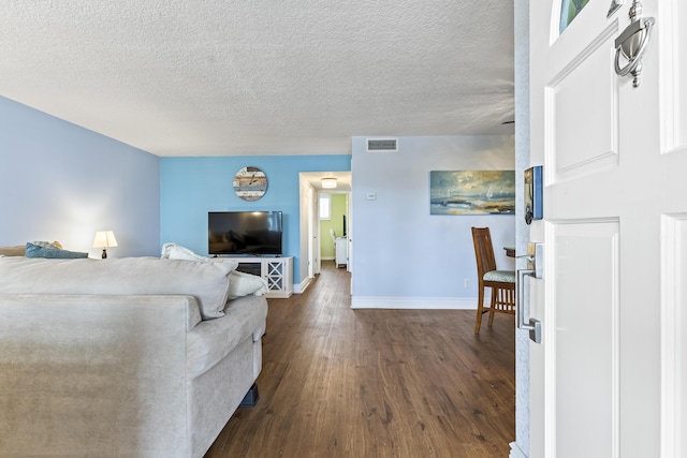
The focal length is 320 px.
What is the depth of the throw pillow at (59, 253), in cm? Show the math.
Edge pixels: (25, 252), (88, 253)
True size ≈ 37.6 cm
Apparent size = sqrt((88 - 25)^2 + (253 - 252)^2) = 63 px
Distance = focal length * true size / apparent size = 320 * 37.6 / 63 = 191.0 cm
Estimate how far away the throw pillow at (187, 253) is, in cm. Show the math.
Edge pixels: (161, 255), (210, 258)
True size ≈ 27.0 cm
Apparent size = sqrt((210 - 161)^2 + (258 - 255)^2) = 49 px
Distance = focal length * true size / apparent size = 320 * 27.0 / 49 = 176.3 cm
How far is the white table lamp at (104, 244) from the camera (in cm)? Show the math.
Edge pixels: (105, 230), (105, 259)
True size ≈ 35.0 cm
Apparent size = 259 - 230 = 29 px
Distance = focal length * true size / apparent size = 320 * 35.0 / 29 = 386.2 cm
